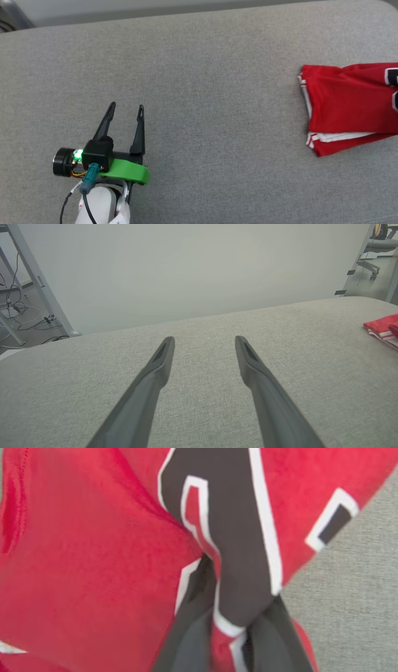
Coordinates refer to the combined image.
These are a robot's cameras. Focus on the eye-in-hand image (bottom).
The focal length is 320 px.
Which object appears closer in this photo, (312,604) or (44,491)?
(44,491)

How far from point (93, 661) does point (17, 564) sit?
0.071 metres

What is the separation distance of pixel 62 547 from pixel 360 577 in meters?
0.197

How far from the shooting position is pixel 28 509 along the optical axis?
193 millimetres

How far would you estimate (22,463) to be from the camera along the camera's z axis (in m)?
0.199

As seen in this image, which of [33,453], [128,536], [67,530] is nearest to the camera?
[128,536]

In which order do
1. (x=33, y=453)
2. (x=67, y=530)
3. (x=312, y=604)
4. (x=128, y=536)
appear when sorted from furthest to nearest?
(x=312, y=604), (x=33, y=453), (x=67, y=530), (x=128, y=536)

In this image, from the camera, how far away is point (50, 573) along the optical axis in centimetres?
16.7

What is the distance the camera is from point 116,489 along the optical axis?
0.145 m

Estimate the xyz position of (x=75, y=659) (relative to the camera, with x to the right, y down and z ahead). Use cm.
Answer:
(-6.0, 4.8, 16.5)

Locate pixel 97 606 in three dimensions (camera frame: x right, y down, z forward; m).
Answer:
(-0.047, 0.021, 0.154)

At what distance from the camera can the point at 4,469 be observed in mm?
199

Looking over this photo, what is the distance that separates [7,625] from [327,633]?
0.646ft

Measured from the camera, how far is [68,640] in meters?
0.163

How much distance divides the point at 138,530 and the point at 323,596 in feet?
0.481

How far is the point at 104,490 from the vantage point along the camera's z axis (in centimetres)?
14.6

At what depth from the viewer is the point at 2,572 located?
7.41 inches

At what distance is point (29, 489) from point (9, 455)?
0.029 metres

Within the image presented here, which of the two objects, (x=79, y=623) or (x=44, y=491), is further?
(x=44, y=491)

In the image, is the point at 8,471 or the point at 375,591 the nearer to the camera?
the point at 8,471

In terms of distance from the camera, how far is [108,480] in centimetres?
14.7

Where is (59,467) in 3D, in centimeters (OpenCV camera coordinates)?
(-7.4, -4.9, 16.8)

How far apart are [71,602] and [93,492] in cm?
5.4
